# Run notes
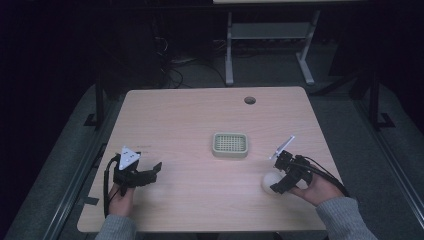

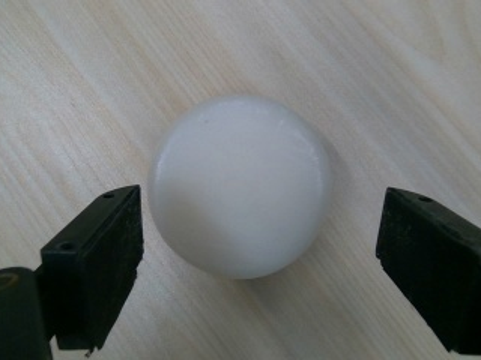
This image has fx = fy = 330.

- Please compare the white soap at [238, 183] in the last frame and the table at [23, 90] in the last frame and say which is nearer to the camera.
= white soap
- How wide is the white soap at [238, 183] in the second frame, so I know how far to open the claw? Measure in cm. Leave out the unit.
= 6.1
